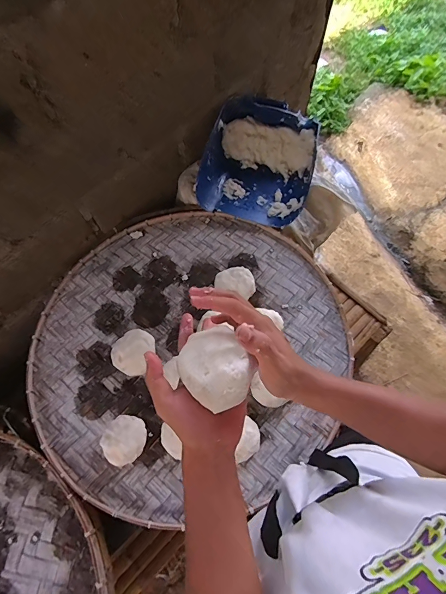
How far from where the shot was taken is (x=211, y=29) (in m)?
0.726

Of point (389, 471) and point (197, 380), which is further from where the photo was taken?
point (389, 471)

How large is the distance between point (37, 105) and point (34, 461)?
2.214 ft

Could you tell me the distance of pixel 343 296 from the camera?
1.079 metres

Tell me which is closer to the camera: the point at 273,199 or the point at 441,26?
the point at 273,199

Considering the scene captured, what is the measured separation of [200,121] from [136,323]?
1.822 ft

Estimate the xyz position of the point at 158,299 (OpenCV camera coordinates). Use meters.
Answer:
(-0.159, 0.005, 0.847)

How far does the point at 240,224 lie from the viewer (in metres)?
0.920

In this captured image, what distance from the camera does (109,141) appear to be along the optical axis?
745 millimetres

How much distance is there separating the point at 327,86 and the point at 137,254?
5.074ft

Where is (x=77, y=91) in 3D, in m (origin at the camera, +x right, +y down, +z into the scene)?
(-0.265, -0.374, 0.610)

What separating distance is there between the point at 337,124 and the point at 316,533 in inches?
76.16

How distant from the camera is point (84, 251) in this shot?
89.6 centimetres

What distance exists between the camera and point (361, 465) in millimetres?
535

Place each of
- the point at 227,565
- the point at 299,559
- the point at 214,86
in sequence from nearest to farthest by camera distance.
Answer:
the point at 299,559
the point at 227,565
the point at 214,86

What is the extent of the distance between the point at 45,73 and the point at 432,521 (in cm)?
75.2

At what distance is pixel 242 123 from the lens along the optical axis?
96.1 cm

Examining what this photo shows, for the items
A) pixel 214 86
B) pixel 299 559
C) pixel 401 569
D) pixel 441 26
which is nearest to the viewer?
pixel 401 569

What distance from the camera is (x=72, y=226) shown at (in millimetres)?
823

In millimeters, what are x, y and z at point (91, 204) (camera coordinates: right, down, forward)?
(-321, -226, 827)

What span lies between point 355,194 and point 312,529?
175.0cm

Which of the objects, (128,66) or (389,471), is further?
(128,66)

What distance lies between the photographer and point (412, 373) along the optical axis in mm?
1354
